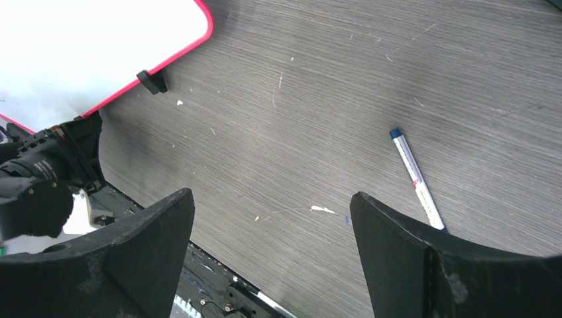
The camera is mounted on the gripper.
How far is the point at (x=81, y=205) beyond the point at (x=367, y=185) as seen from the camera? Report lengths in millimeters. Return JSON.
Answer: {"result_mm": 89}
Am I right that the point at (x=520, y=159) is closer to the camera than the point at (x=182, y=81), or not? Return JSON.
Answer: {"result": true}
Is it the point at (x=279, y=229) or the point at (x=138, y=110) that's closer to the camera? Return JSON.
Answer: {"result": "point at (x=279, y=229)"}
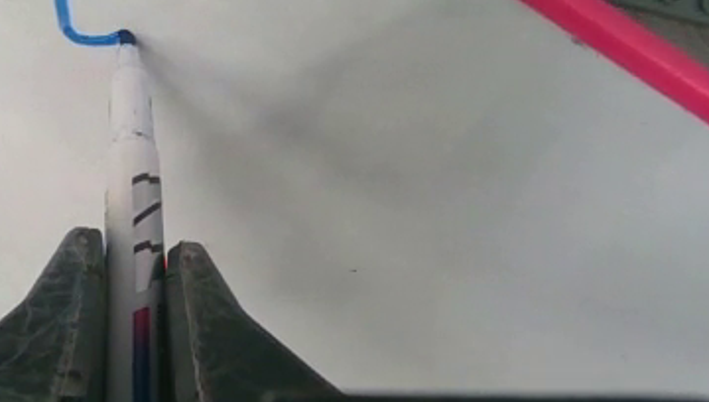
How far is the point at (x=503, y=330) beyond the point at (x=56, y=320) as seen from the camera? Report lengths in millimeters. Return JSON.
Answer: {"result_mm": 104}
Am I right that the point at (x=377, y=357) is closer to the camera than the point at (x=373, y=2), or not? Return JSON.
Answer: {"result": false}
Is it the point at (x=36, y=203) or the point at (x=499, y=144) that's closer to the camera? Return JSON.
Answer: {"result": "point at (x=499, y=144)"}
